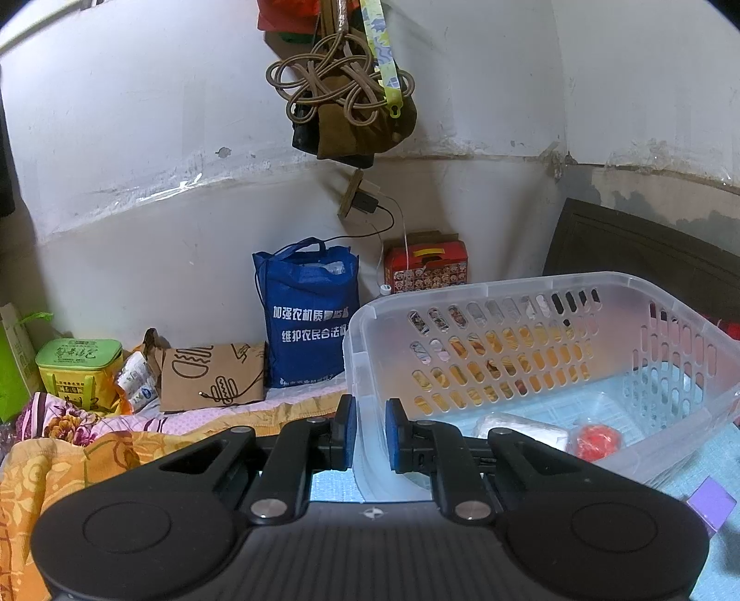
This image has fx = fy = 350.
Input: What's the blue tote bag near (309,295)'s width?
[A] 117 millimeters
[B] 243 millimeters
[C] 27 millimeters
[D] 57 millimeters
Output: B
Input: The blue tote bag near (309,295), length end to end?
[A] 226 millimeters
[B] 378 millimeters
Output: B
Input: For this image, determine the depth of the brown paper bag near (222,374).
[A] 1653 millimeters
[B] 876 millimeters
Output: B
